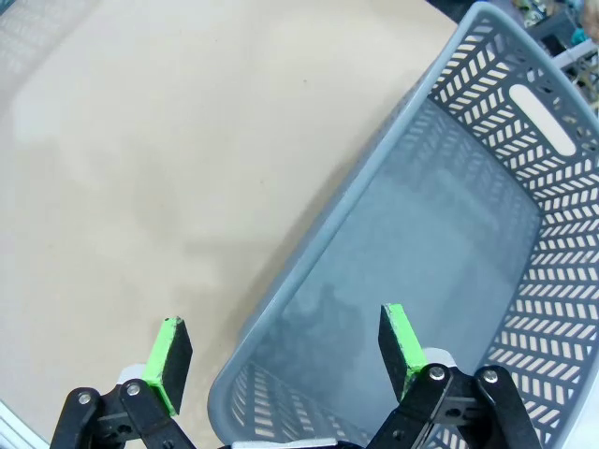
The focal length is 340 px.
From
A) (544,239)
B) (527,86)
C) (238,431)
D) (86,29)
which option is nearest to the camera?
(238,431)

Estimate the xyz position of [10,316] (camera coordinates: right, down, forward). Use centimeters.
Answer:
(-24.0, 6.9, 20.4)

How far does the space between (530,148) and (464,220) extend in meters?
0.095

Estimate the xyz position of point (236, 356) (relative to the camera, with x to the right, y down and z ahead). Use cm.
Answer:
(-2.3, 4.6, 11.9)

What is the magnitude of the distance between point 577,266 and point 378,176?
0.201m

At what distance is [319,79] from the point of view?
0.907 ft

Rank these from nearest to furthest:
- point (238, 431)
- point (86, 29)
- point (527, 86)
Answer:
point (238, 431)
point (527, 86)
point (86, 29)

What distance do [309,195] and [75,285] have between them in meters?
0.197

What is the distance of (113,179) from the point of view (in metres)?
0.235

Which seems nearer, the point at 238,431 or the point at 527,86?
the point at 238,431

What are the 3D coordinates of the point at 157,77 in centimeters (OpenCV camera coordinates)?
(-11.9, -13.2, 24.9)

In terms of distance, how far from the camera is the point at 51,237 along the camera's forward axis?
22.0cm

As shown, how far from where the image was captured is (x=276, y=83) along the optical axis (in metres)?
0.268

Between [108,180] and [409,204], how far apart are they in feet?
0.798

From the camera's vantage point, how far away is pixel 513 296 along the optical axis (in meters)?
0.285

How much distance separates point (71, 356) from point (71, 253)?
0.081 m

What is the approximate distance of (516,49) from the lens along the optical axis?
188 mm

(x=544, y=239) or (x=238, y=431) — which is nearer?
(x=238, y=431)

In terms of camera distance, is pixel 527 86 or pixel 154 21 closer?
pixel 527 86

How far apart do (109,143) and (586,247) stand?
418mm

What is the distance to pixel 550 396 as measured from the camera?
179mm

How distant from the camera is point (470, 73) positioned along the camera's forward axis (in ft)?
0.771

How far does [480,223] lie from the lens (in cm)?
28.6
